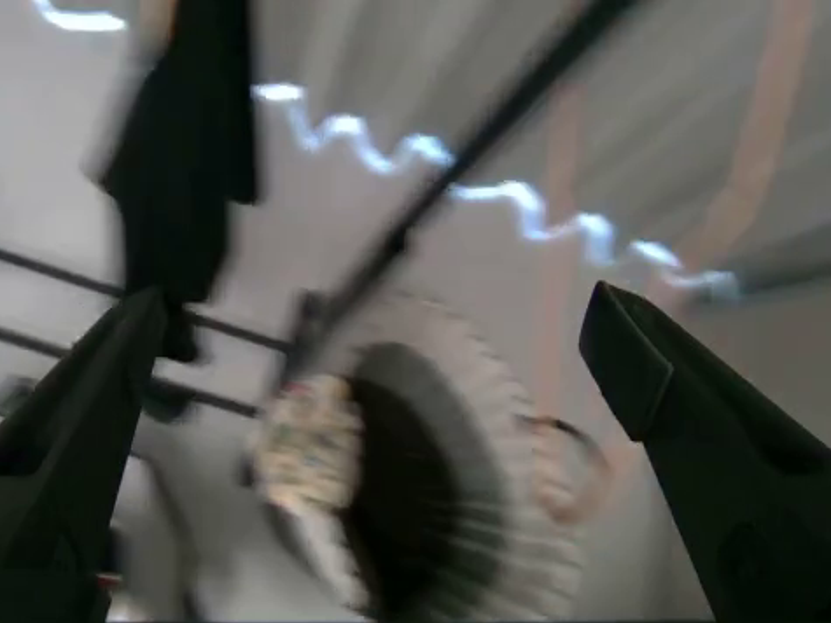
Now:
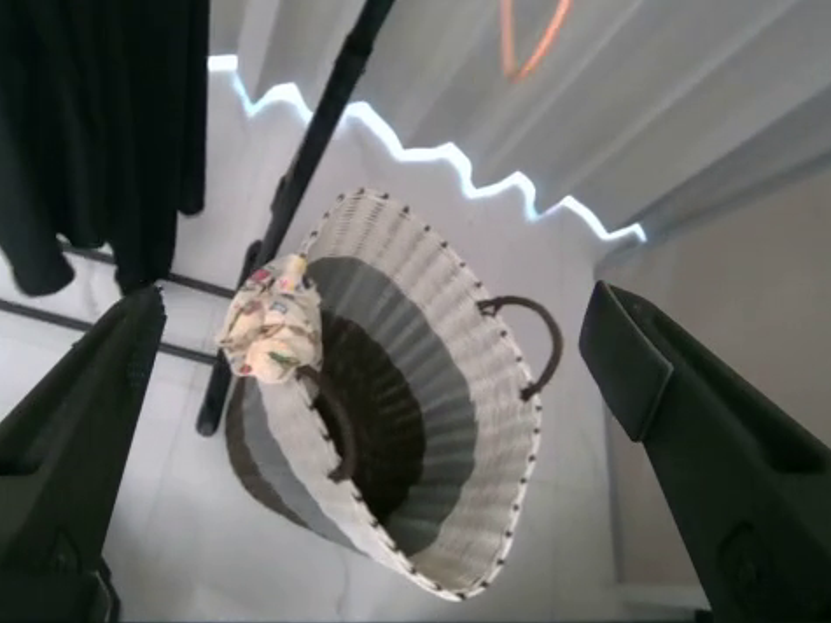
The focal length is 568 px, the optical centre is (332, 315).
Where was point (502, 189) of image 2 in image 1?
[571, 231]
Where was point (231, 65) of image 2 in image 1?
[290, 97]
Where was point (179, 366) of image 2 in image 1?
[227, 419]
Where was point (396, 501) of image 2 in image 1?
[427, 576]
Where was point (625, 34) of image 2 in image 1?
[725, 98]
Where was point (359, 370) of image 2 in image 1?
[403, 427]
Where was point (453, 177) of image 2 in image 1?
[516, 216]
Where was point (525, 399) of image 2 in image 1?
[563, 524]
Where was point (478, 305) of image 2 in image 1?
[523, 418]
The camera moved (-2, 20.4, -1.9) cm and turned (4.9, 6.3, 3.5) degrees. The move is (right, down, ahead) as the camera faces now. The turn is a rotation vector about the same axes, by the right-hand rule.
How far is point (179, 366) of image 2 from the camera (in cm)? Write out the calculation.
Same point in image 1: (227, 419)
Lens distortion: small
Without the rotation = (227, 419) rotated by (-4.9, -6.3, -3.5) degrees = (166, 482)
Disparity in y = 482 - 366 = 116 px
Pixels from centre = 482 - 315 = 167 px
Depth = (focal length * move down - pixels from centre * move ahead) / disparity = (568 * 20.4 - 167 * (-1.9)) / 116 = (11587.2 - (-317.3)) / 116 = 11904.5 / 116 = 102.6 cm
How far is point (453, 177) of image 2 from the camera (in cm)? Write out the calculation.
Same point in image 1: (516, 216)
Lens distortion: small
Without the rotation = (516, 216) rotated by (-4.9, -6.3, -3.5) degrees = (443, 259)
Disparity in y = 259 - 177 = 82 px
Pixels from centre = 259 - 315 = -56 px
Depth = (focal length * move down - pixels from centre * move ahead) / disparity = (568 * 20.4 - (-56) * (-1.9)) / 82 = (11587.2 - 106.4) / 82 = 11480.8 / 82 = 140.0 cm
